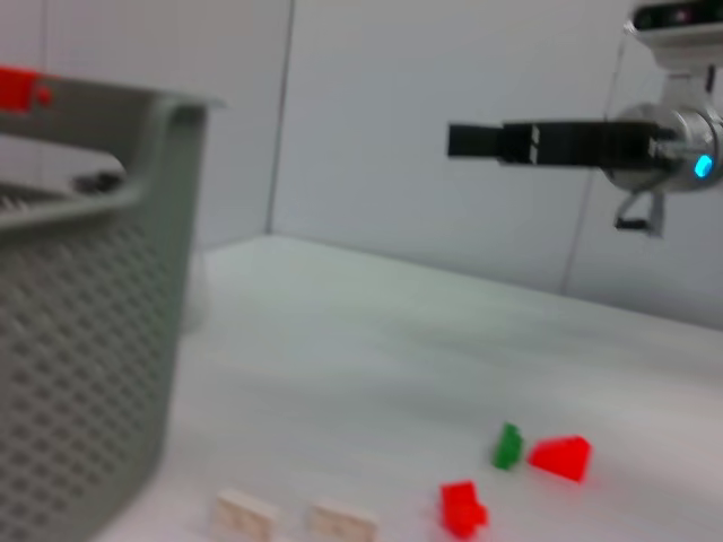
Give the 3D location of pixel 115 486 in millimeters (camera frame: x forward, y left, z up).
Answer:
(297, 102, -90)

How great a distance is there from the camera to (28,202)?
38.0 centimetres

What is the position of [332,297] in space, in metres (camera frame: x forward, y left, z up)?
(0.684, 0.022, -0.022)

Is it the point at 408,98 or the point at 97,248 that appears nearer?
the point at 97,248

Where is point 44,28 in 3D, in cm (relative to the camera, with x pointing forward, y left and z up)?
(52.1, 23.2, 18.5)

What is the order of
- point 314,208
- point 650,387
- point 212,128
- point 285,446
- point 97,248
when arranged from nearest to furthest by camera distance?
point 97,248 → point 285,446 → point 650,387 → point 212,128 → point 314,208

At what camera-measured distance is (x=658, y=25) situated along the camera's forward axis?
1.324 feet

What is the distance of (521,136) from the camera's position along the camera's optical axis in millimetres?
386

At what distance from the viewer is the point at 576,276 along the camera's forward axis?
82.0 cm

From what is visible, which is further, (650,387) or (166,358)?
(650,387)

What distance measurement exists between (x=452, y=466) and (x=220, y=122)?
49.7cm

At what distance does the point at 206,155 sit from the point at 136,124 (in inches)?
16.31

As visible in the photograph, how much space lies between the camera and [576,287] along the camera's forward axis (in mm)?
823

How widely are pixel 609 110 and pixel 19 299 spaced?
706 millimetres

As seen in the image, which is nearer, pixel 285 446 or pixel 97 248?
pixel 97 248

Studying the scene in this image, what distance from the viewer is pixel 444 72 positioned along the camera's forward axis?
814 mm

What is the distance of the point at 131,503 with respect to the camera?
0.33 metres

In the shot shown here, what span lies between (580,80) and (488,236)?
20.3cm

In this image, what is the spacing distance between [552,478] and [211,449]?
0.20 metres

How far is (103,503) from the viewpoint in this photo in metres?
0.29

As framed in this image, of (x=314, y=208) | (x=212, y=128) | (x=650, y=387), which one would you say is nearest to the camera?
(x=650, y=387)

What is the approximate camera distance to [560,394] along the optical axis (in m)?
0.53

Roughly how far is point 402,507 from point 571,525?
3.52 inches
